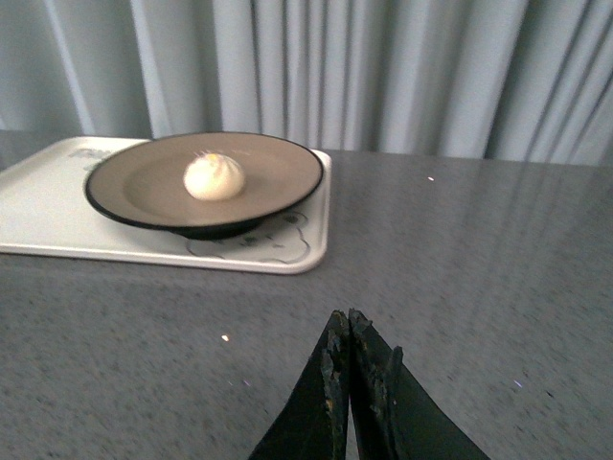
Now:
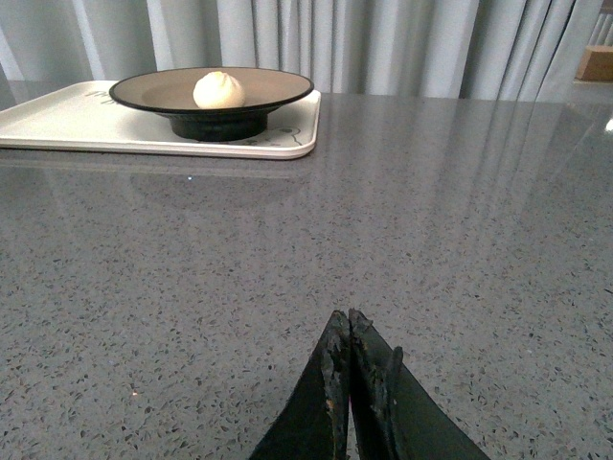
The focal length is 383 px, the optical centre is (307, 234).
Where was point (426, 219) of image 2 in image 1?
[468, 396]
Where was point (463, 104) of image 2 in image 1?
[487, 168]
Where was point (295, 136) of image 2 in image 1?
[301, 230]
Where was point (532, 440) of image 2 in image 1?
out of view
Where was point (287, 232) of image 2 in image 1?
hidden
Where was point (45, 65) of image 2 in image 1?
[30, 114]
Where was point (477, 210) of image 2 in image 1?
[529, 373]
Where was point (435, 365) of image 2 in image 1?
out of view
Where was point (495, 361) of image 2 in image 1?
out of view
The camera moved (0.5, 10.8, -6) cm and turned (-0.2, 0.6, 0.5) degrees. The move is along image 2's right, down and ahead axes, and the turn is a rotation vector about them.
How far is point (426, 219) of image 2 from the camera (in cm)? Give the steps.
Same point in image 1: (468, 396)
Lens distortion: small
Corrected for the turn = (468, 396) rotated by (0.2, -0.6, -0.5) degrees = (464, 392)
Disparity in y = 392 − 219 = 173 px
Pixels from centre = 392 − 234 = 158 px
Depth = (focal length × move down − pixels from centre × move ahead) ÷ disparity = (383 × 10.8 − 158 × (-6)) ÷ 173 = (4136.4 − (-948)) ÷ 173 = 5084.4 ÷ 173 = 29.4 cm
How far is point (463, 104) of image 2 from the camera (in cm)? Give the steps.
Same point in image 1: (487, 168)
Lens distortion: small
Corrected for the turn = (487, 168) rotated by (0.2, -0.6, -0.5) degrees = (482, 165)
Disparity in y = 165 − 104 = 61 px
Pixels from centre = 165 − 234 = -69 px
Depth = (focal length × move down − pixels from centre × move ahead) ÷ disparity = (383 × 10.8 − (-69) × (-6)) ÷ 61 = (4136.4 − 414) ÷ 61 = 3722.4 ÷ 61 = 61.0 cm
